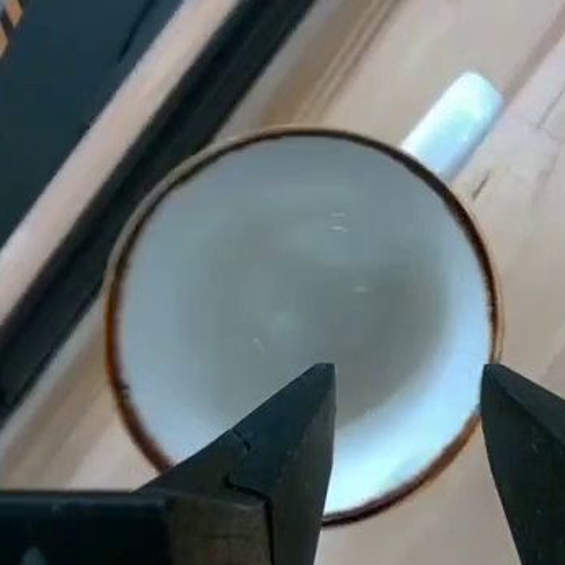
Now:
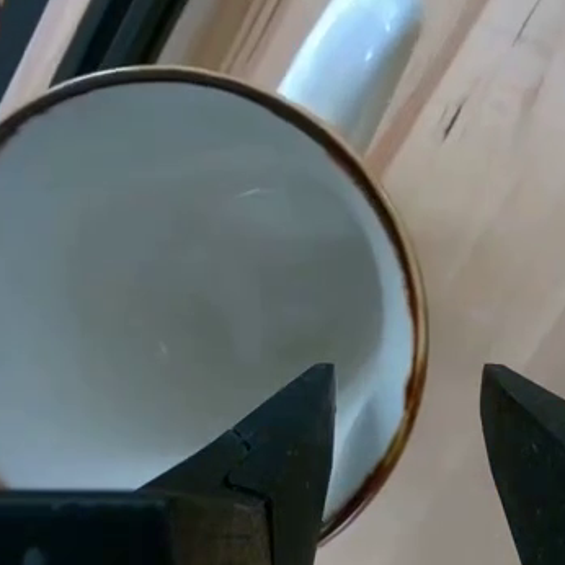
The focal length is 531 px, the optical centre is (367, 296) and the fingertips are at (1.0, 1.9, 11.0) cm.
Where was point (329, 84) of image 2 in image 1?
[437, 155]
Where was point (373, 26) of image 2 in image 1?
[474, 116]
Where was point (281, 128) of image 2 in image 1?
[412, 184]
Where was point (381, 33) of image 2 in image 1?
[479, 122]
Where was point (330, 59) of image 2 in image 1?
[442, 135]
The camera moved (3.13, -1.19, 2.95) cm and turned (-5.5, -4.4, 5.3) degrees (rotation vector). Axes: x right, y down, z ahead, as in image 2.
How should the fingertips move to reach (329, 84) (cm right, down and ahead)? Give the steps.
Same point in image 1: (437, 155)
Lens distortion: small
Corrected for the turn = (437, 155) rotated by (5.5, 4.4, -5.3) degrees = (465, 89)
Shift in x = 465 - 329 = 136 px
Pixels from centre = 465 - 367 = 98 px
Depth = (focal length · move right - pixels from centre · move ahead) / shift = (531 · 3.13 - 98 · 2.95) / 136 = (1662.03 - 289.1) / 136 = 1372.93 / 136 = 10.1 cm
Right of the camera = (x - centre x) · depth / focal length = (329 - 367) · 10.1 / 531 = -0.7 cm
Down from the camera = (y - centre y) · depth / focal length = (84 - 296) · 10.1 / 531 = -4.0 cm
Offset = (right, down, depth) - fingertips = (-0.7, -4.0, 10.1) - (1.0, 1.9, 11.0) = (-1.7, -5.9, -0.9) cm
Between the fingers? no
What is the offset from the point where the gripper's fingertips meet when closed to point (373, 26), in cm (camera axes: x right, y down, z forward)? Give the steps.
Same point in image 1: (474, 116)
Lens distortion: small
Corrected for the turn = (474, 116) rotated by (5.5, 4.4, -5.3) degrees = (502, 41)
Shift in x = 502 - 373 = 129 px
Pixels from centre = 502 - 367 = 135 px
Depth = (focal length · move right - pixels from centre · move ahead) / shift = (531 · 3.13 - 135 · 2.95) / 129 = (1662.03 - 398.25) / 129 = 1263.78 / 129 = 9.8 cm
Right of the camera = (x - centre x) · depth / focal length = (373 - 367) · 9.8 / 531 = 0.1 cm
Down from the camera = (y - centre y) · depth / focal length = (26 - 296) · 9.8 / 531 = -5.0 cm
Offset = (right, down, depth) - fingertips = (0.1, -5.0, 9.8) - (1.0, 1.9, 11.0) = (-0.9, -6.9, -1.2) cm
Between the fingers? no
